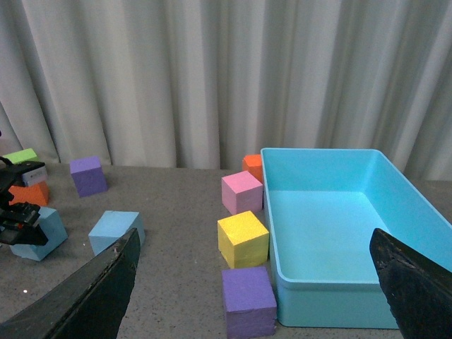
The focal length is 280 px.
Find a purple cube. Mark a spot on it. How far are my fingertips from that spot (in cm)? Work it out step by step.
Where the fingertips would meet: at (248, 236), depth ≈ 10.0 cm
Purple cube: at (87, 173), depth ≈ 58.6 cm
Ahead = object depth - fingertip depth = 58.6 - 10.0 = 48.6 cm
Right of the fingertips ≈ -29.9 cm
Down from the fingertips ≈ -2.2 cm
Distance = √(ahead² + right² + down²) = √(48.6² + (-29.9)² + (-2.2)²) = 57.1 cm
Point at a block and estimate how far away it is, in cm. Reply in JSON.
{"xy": [244, 238], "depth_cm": 40.3}
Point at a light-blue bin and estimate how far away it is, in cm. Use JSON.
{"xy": [327, 199], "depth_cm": 59.2}
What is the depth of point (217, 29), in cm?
58.4
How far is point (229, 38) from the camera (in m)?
0.61
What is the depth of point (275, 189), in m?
0.62
